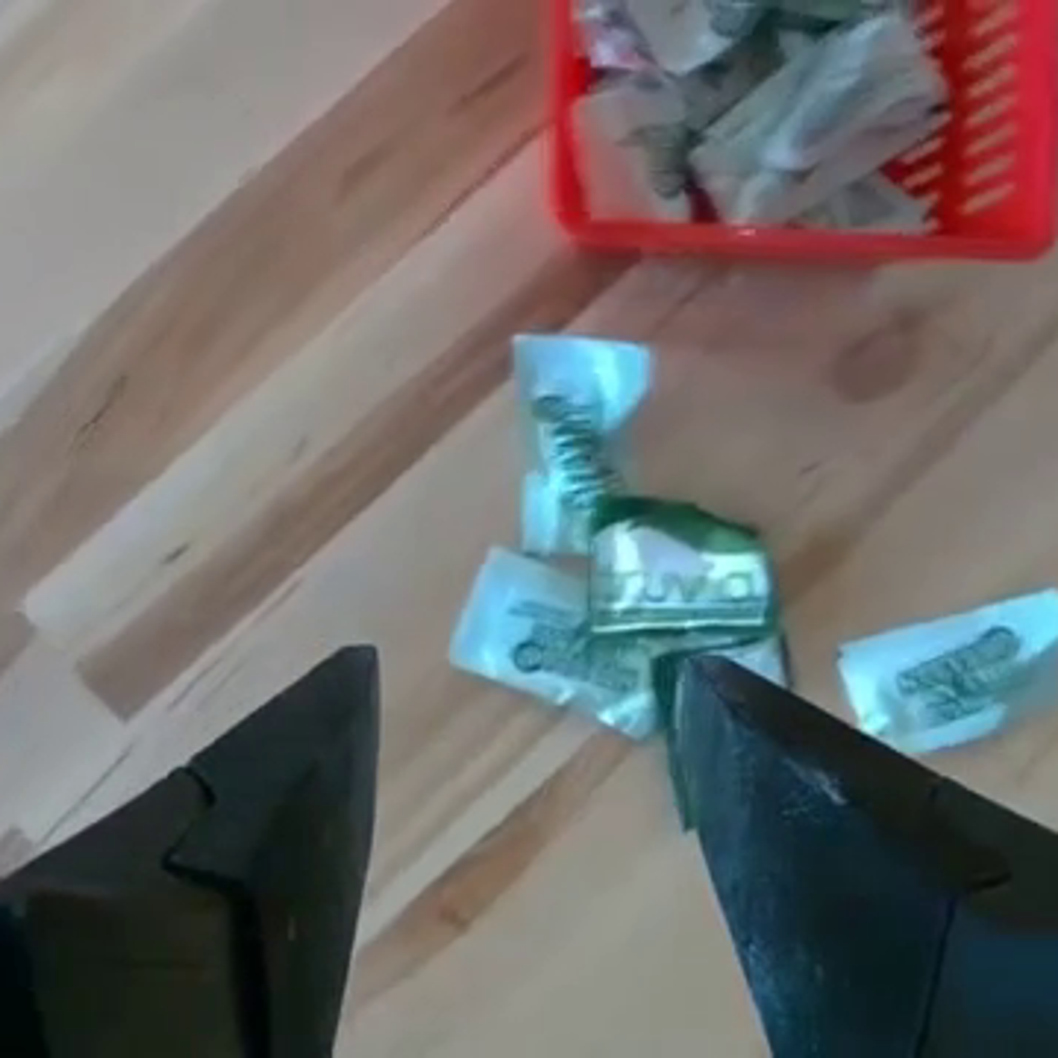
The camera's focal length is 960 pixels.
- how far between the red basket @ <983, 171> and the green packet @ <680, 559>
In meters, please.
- approximately 0.120 m
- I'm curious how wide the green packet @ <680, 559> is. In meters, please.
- approximately 0.047 m
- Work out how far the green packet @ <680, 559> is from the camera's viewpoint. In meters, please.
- approximately 0.256 m
